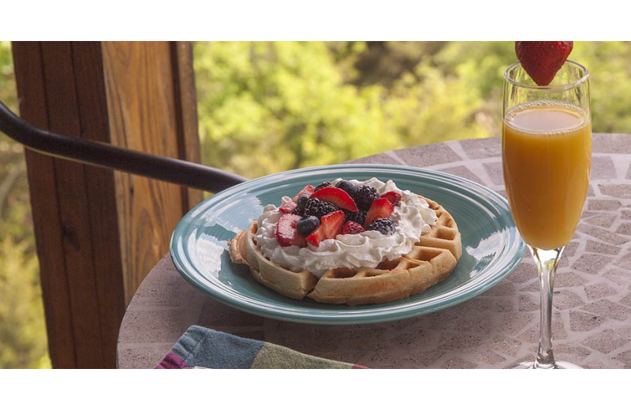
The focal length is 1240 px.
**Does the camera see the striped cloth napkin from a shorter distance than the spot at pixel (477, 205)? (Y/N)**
Y

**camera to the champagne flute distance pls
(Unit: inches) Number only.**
32.0

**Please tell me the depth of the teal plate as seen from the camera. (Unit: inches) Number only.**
36.1

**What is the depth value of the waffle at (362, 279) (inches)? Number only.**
35.3

